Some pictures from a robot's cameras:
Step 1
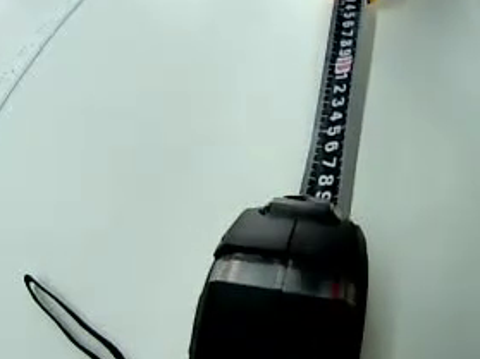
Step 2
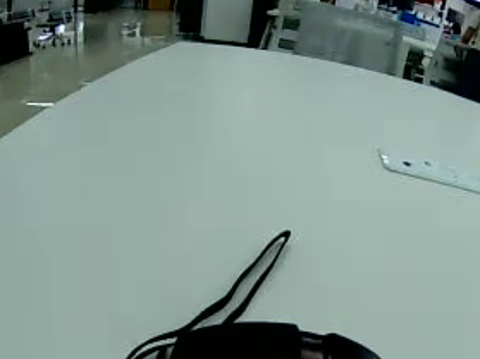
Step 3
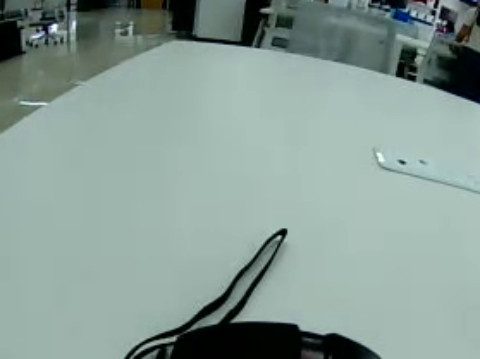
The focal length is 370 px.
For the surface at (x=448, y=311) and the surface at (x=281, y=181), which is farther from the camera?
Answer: the surface at (x=281, y=181)
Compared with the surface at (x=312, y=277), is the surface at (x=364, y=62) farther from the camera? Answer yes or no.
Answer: yes
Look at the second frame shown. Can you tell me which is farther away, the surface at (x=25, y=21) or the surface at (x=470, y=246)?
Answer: the surface at (x=25, y=21)
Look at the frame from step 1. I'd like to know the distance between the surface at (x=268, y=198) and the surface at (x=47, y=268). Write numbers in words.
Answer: fourteen centimetres
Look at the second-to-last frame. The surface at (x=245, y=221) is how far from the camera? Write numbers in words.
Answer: twenty-seven centimetres
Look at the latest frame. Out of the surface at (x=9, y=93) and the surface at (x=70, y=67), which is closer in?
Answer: the surface at (x=9, y=93)
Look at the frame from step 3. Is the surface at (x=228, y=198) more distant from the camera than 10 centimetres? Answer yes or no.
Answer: yes
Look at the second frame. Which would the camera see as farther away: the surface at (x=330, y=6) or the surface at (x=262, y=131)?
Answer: the surface at (x=330, y=6)
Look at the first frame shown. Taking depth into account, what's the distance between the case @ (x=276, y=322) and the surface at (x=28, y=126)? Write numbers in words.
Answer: twenty-nine centimetres
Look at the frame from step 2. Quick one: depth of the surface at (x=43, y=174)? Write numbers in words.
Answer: thirty centimetres
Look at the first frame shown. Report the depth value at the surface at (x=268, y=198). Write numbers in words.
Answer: nineteen centimetres
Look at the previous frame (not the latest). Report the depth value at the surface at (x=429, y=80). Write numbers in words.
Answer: two hundred eighty-six centimetres
